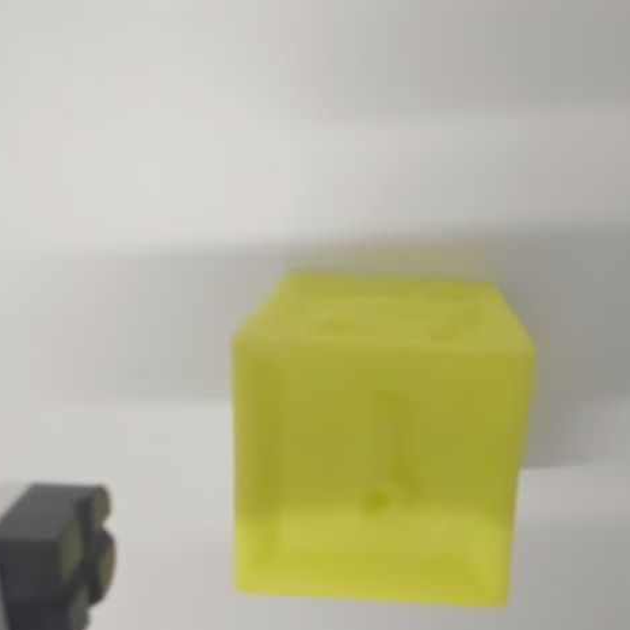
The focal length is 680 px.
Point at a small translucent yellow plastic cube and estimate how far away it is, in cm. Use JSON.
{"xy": [381, 396], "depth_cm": 12.4}
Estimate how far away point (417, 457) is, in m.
0.128
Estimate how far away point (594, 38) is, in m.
0.153
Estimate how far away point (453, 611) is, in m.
0.196
